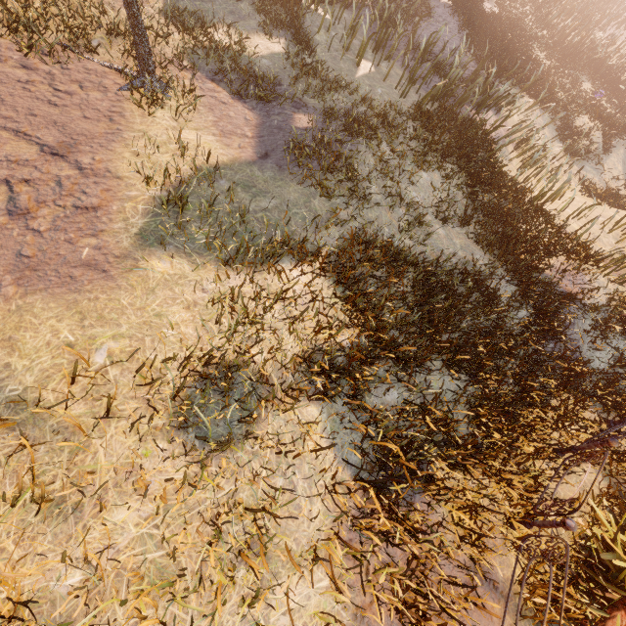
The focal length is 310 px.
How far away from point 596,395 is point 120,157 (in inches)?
452

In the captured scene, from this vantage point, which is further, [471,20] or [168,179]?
[471,20]

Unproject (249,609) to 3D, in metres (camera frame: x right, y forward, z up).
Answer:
(-0.57, 2.85, -2.70)

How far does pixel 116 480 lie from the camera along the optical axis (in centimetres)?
295

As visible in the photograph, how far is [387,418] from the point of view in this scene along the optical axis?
4512 mm

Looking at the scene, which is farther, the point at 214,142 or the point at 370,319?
the point at 214,142

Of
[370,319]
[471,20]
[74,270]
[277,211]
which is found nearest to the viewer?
[74,270]

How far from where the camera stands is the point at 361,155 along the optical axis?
7266 millimetres

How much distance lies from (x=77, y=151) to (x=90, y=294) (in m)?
2.80

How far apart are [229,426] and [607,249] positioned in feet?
42.5

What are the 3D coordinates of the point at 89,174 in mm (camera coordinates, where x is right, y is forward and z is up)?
(-3400, 4762, 2106)

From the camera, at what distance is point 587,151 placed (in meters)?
15.0

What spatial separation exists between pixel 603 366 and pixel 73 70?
1364 centimetres

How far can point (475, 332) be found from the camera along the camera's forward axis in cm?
636

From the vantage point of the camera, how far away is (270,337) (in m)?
4.24

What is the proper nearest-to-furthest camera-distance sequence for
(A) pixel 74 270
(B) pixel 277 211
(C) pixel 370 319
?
(A) pixel 74 270 < (C) pixel 370 319 < (B) pixel 277 211

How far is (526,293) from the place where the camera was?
778cm

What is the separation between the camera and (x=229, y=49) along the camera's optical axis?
7691mm

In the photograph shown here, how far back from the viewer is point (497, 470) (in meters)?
5.41

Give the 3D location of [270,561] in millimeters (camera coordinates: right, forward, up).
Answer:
(-418, 3072, -2443)

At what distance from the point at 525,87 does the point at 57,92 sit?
53.4 ft

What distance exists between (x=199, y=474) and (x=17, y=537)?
1.42m
